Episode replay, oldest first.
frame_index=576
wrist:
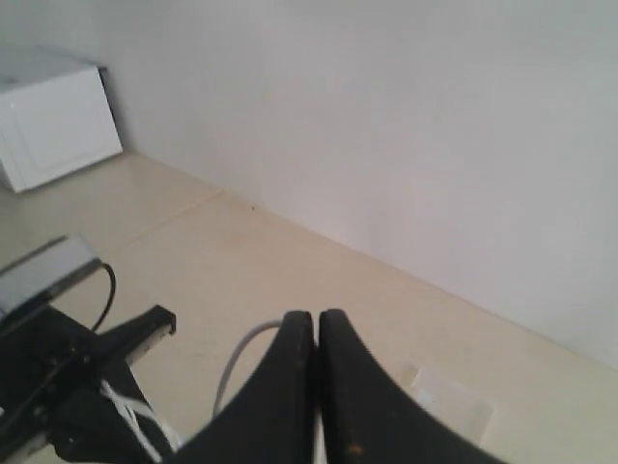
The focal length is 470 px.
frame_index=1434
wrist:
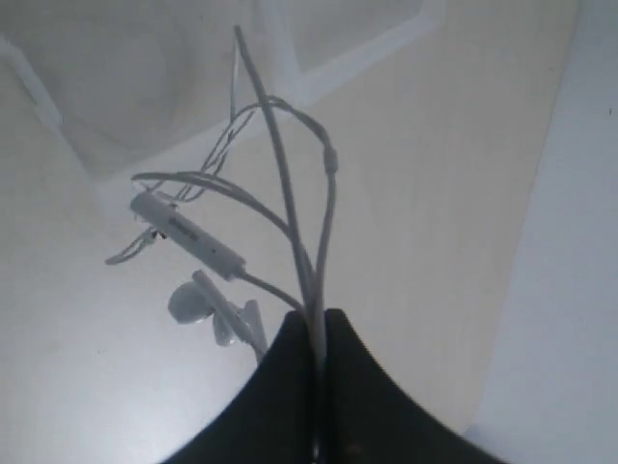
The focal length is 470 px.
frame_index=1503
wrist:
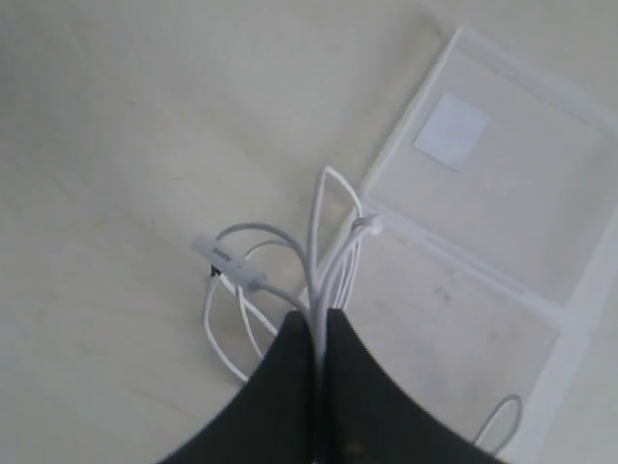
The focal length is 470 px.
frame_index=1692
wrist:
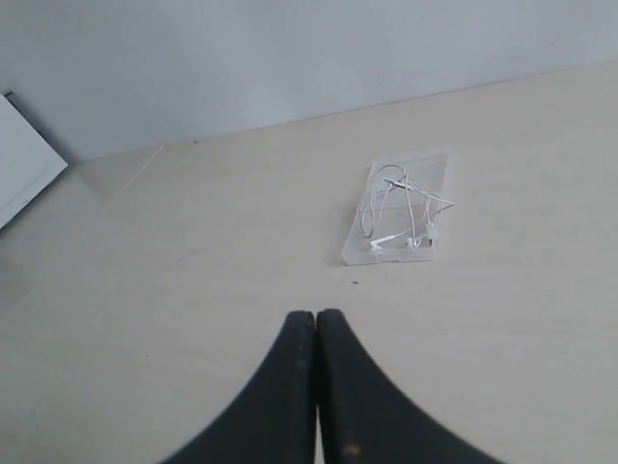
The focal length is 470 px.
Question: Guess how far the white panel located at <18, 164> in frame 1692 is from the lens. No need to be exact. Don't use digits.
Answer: One hundred twenty-eight centimetres.

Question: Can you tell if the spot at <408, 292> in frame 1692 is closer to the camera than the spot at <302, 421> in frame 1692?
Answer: No.

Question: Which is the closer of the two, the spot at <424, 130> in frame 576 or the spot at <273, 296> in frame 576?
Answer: The spot at <424, 130> in frame 576.

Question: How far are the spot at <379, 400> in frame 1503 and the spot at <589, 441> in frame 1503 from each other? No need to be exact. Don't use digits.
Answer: Eighteen centimetres.

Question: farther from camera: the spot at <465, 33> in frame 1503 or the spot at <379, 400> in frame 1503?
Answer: The spot at <465, 33> in frame 1503.

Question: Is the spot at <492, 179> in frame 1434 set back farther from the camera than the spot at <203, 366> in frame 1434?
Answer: Yes.

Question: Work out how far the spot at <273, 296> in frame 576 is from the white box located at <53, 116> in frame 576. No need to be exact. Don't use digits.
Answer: Seventy-seven centimetres.

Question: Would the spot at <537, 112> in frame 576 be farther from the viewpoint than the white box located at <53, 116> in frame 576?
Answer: No.

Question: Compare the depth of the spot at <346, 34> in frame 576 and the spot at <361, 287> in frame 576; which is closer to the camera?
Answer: The spot at <346, 34> in frame 576.

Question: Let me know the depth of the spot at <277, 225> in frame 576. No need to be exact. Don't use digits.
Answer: One hundred three centimetres.

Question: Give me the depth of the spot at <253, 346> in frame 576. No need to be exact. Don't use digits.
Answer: Seventy-six centimetres.

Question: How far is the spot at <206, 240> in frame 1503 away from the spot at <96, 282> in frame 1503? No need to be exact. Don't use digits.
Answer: Five centimetres.

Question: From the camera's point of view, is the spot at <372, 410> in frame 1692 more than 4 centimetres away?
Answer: Yes.

